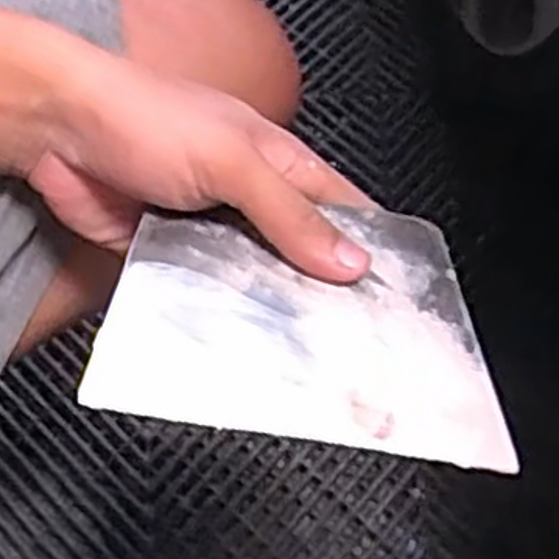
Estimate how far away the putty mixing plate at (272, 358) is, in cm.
35.6
